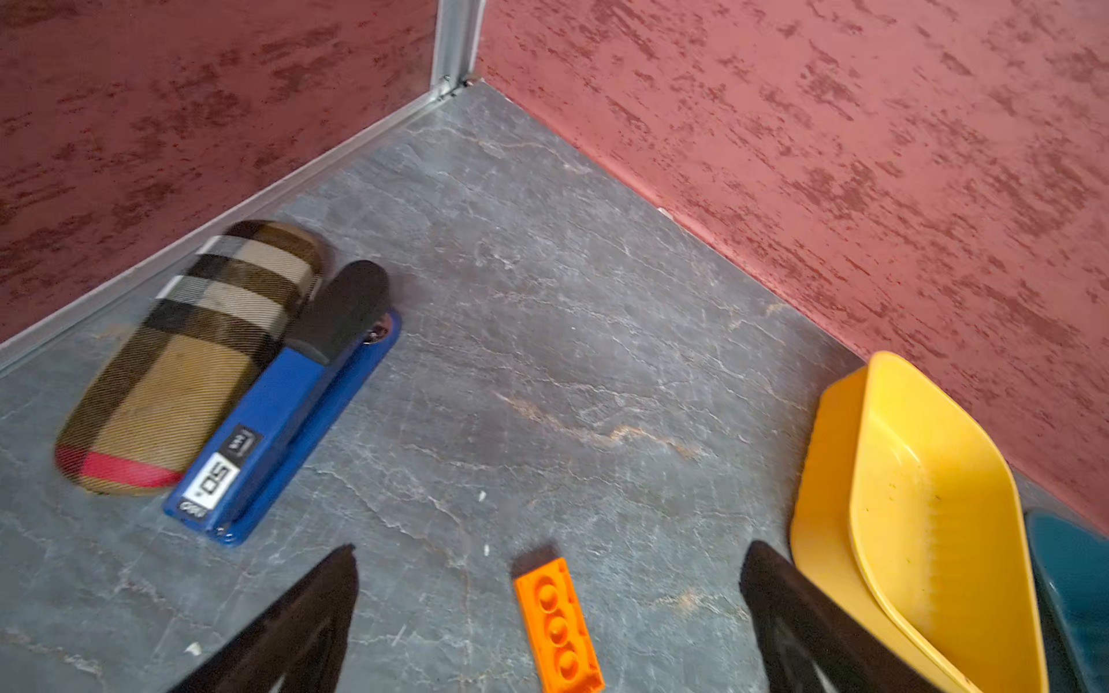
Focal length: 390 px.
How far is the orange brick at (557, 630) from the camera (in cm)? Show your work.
Actual size: about 3.5 cm
Endpoints: (528, 640), (585, 622)
Apparent size = sqrt((585 - 528)^2 + (640 - 622)^2) = 60 px
Distance from the camera = focal length * actual size / apparent size = 390 * 3.5 / 60 = 22.8 cm
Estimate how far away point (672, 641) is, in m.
0.251
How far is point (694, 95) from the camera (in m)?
0.401
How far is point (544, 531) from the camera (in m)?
0.254
